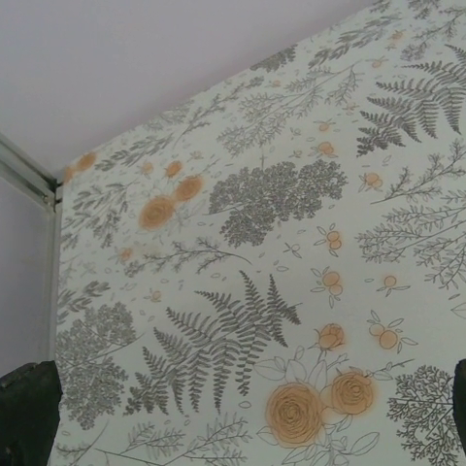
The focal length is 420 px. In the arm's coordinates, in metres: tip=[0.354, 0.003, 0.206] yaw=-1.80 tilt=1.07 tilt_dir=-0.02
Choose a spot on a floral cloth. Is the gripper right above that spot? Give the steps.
Floral cloth: at (369, 220)
Spot straight below the gripper: (376, 464)
Offset right in the image ≈ 0.022 m
Offset up in the image ≈ 0.168 m
Image right, in the arm's axes = (cos(yaw), sin(yaw)) = (cos(-1.80), sin(-1.80)) = (-0.227, -0.974)
Image up, in the arm's axes = (-sin(yaw), cos(yaw)) = (0.974, -0.227)
Move = offset right × image right + offset up × image up = 0.022 × (-0.227, -0.974) + 0.168 × (0.974, -0.227) = (0.159, -0.060) m
New position = tip + move = (0.354, 0.003) + (0.159, -0.060) = (0.513, -0.057) m
Length of the move = √(0.159² + (-0.060)²) = 0.170 m
Lined up (within 0.02 m)? 0.170 ≥ 0.02, so no
